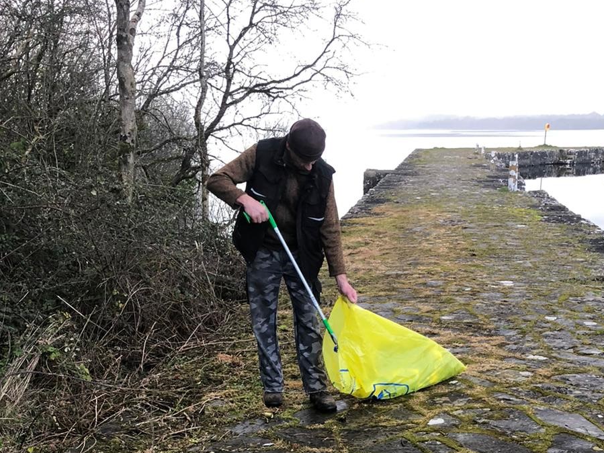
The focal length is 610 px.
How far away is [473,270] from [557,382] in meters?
3.35

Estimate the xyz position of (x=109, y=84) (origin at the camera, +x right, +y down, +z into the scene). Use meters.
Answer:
(-3.49, -2.57, 10.87)

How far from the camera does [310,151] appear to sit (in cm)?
354

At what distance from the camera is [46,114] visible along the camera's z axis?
27.2 feet

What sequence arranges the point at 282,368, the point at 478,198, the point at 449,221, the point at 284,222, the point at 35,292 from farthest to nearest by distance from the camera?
the point at 478,198
the point at 449,221
the point at 35,292
the point at 282,368
the point at 284,222

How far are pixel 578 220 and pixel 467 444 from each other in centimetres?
834

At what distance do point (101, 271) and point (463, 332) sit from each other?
3423mm

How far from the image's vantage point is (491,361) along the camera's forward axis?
456 centimetres

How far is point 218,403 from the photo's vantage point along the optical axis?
4.26 m

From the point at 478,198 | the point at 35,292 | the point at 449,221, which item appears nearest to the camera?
the point at 35,292

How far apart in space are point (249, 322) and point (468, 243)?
4241mm

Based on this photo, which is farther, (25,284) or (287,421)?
(25,284)

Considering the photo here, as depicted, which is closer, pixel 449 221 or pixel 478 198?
pixel 449 221

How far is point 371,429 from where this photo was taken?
3.64m

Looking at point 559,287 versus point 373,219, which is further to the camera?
point 373,219

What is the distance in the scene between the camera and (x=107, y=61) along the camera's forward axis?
35.3ft

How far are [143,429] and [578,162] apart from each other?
42168 mm

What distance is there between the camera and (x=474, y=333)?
5238mm

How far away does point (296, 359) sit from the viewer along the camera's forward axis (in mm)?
4924

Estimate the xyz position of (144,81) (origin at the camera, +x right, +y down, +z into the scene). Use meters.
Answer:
(-3.17, -2.92, 12.14)

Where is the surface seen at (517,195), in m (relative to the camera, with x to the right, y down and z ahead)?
(4.91, -0.70, 14.00)

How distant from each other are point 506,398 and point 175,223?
4.77 meters

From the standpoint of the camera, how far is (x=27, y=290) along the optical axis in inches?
229
